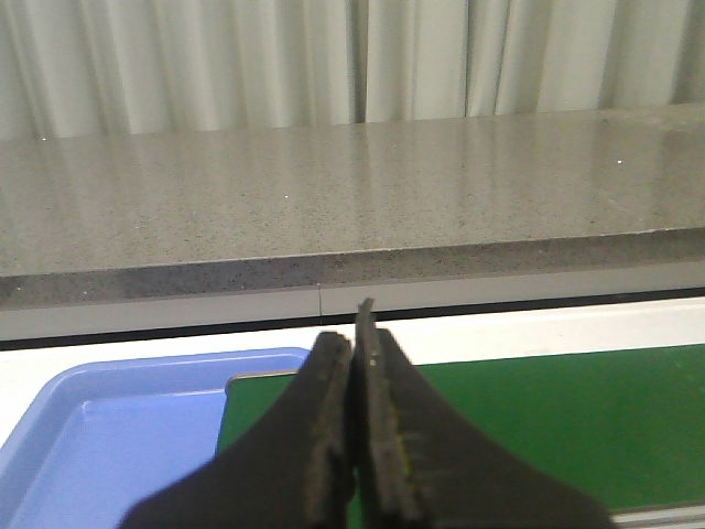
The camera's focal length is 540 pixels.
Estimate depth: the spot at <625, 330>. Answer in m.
0.608m.

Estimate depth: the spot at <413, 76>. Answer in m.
1.189m.

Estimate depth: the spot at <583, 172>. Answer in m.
0.815m.

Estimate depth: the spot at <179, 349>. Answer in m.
0.602m.

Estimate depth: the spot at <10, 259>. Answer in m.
0.616m.

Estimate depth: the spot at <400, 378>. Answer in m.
0.093m.

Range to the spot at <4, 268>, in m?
0.596m.

